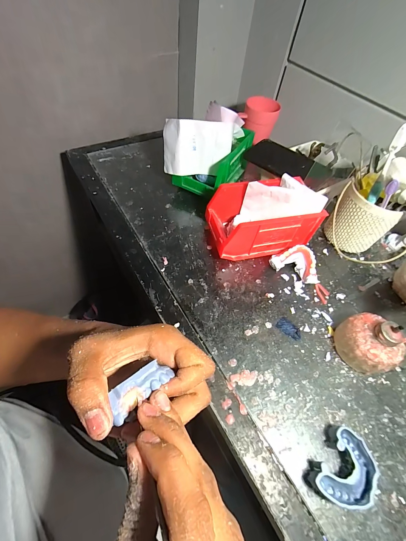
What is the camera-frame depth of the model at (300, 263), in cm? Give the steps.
Opposite edges: (269, 262), (316, 262)
Real size across the line of sight ≈ 8.0 cm
Size in the image = 316 − 269 = 47 px
Focal length ≈ 250 px
Depth = focal length × real size / size in the image = 250 × 8.0 / 47 = 42.6 cm
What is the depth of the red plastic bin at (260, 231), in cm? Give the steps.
Opposite edges: (204, 215), (328, 215)
Real size across the line of sight ≈ 21.5 cm
Size in the image = 328 − 204 = 124 px
Depth = focal length × real size / size in the image = 250 × 21.5 / 124 = 43.3 cm
